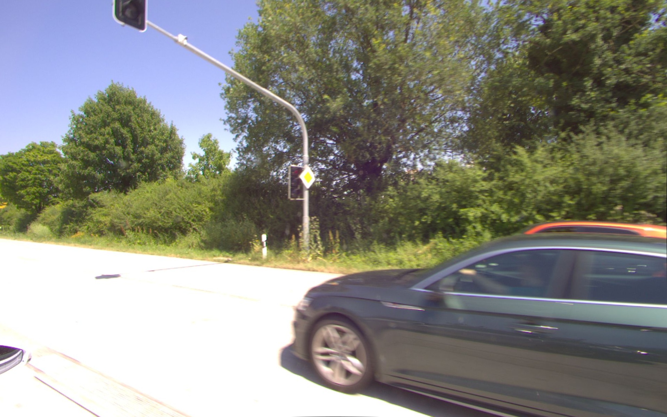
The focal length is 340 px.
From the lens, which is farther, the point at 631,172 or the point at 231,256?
the point at 231,256

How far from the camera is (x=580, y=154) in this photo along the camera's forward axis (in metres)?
11.2

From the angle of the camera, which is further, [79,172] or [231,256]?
[79,172]

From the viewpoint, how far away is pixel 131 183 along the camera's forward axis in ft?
101

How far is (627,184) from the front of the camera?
965 cm

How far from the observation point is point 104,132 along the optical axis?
29.3m

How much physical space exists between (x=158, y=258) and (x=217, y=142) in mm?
12144

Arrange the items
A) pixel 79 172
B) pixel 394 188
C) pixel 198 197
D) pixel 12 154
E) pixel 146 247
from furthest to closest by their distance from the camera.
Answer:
pixel 12 154, pixel 79 172, pixel 198 197, pixel 146 247, pixel 394 188

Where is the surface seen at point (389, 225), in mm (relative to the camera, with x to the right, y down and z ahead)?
(2226, 397, 13555)

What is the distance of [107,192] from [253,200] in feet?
59.3

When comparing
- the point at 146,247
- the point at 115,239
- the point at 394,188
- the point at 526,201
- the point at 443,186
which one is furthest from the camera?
the point at 115,239

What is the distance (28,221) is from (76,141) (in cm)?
2543

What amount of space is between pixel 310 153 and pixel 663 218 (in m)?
13.8

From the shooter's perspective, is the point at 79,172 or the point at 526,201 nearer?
the point at 526,201

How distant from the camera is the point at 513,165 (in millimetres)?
13337

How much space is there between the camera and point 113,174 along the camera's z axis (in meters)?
30.1

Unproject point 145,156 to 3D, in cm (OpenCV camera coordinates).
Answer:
(-1753, -522, 3165)

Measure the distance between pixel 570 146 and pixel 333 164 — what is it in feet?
32.3

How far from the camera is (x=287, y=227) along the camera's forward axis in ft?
54.6

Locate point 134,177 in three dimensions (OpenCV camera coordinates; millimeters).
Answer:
(-18485, -3364, 31548)

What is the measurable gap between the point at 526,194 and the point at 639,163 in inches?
114

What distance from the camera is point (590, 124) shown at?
1187 cm

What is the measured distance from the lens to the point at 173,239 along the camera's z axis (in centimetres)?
2073
